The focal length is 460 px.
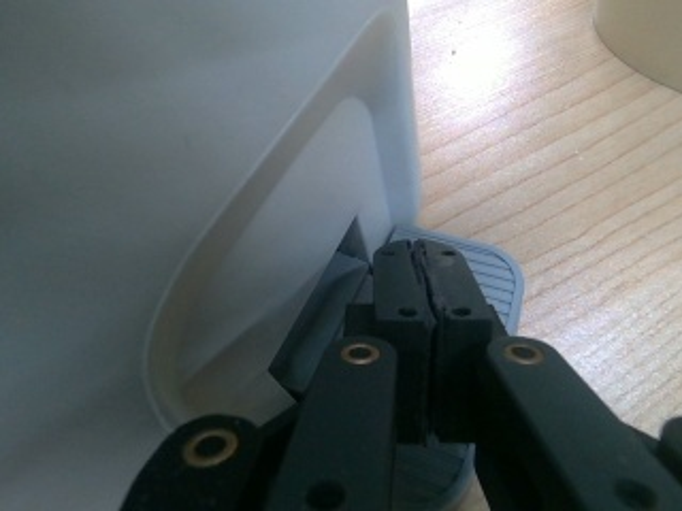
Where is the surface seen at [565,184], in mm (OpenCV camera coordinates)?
(70, -22, 140)

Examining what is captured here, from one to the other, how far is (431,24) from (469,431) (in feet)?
0.639

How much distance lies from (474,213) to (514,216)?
0.012 metres

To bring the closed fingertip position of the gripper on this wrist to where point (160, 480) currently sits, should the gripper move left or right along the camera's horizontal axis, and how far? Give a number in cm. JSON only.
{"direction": "left", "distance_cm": 3.7}

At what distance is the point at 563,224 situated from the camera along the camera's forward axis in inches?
5.20

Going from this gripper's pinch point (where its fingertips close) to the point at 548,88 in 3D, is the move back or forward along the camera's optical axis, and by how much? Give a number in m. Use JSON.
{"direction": "forward", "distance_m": 0.056}

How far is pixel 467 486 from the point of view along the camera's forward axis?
8.3 cm

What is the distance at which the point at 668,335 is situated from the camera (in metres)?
0.107

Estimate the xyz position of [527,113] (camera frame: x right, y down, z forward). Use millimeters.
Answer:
(67, -51, 163)

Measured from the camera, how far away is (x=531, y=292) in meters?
0.122

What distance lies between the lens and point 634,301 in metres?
0.114

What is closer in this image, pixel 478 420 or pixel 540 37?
pixel 478 420

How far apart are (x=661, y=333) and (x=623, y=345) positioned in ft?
0.033

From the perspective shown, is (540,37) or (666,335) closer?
(666,335)

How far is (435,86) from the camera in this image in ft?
0.602

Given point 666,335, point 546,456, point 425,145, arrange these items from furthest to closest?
1. point 425,145
2. point 666,335
3. point 546,456

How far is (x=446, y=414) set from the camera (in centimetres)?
7.6

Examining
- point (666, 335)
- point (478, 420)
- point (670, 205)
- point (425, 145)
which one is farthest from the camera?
point (425, 145)

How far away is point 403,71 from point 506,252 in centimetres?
6.2

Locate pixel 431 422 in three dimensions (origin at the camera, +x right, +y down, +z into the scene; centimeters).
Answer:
(1.5, 2.8, 7.7)

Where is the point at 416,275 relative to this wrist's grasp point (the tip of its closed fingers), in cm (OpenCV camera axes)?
(-0.1, -0.2, -2.1)

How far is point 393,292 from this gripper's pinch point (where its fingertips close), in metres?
0.030

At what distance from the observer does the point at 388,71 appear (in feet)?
0.301

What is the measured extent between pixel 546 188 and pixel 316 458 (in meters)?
0.121

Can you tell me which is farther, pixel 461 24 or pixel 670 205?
pixel 461 24

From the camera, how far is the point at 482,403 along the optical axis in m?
0.070

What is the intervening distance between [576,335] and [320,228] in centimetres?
7.0
